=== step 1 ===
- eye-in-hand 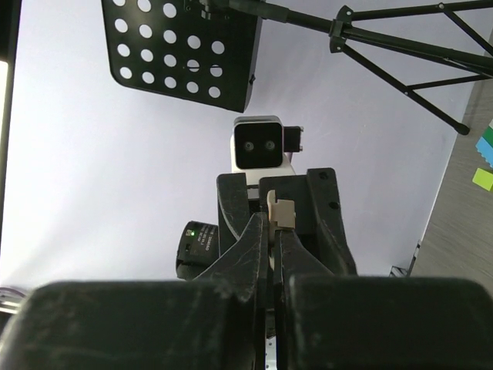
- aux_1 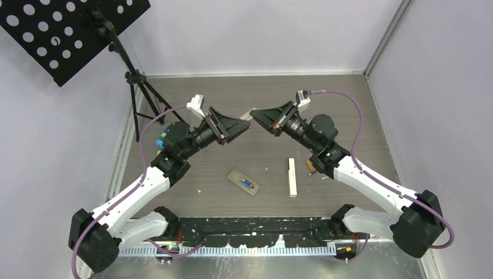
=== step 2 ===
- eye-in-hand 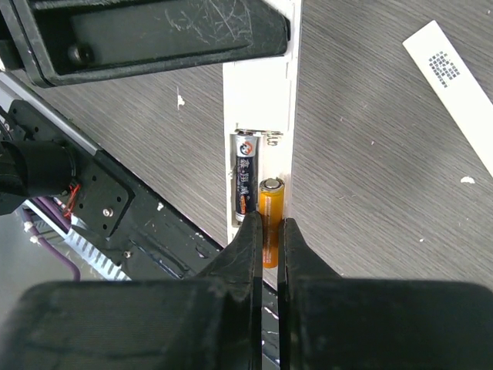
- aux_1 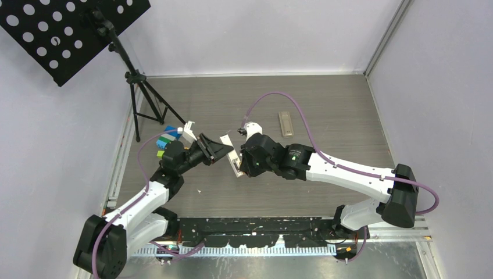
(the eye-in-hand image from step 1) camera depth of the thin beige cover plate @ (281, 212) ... 0.14 meters.
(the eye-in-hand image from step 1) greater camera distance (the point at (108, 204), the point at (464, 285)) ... The point at (108, 204).
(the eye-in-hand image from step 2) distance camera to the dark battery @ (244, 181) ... 0.14 meters.
